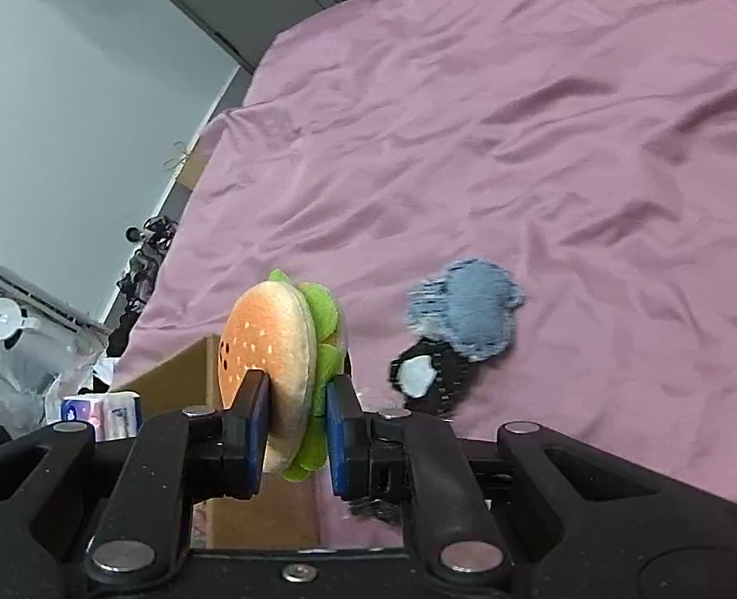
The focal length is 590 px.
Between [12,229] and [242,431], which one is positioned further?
[12,229]

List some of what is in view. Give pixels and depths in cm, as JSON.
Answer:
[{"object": "burger plush", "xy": [274, 345], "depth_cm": 13.9}, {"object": "sheet", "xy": [639, 115], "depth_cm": 33.7}]

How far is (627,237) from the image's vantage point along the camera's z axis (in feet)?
1.060

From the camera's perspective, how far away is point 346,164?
0.518 m

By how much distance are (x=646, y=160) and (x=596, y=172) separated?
0.037m

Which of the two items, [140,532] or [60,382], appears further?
[60,382]

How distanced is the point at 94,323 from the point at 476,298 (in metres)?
1.371

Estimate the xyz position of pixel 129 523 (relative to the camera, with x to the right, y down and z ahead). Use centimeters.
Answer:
(-2.7, 2.7, 6.2)

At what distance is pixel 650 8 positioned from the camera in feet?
1.204

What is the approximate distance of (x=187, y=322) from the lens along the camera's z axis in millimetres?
564

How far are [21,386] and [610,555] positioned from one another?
6.026 ft

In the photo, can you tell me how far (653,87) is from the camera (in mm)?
349

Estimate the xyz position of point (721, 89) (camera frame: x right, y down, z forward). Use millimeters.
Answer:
(218, -119, 296)

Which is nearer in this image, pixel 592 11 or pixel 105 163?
pixel 592 11

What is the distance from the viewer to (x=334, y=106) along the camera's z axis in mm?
562

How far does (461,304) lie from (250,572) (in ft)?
0.937

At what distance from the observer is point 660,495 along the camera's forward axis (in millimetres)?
70

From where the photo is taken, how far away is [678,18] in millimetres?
351
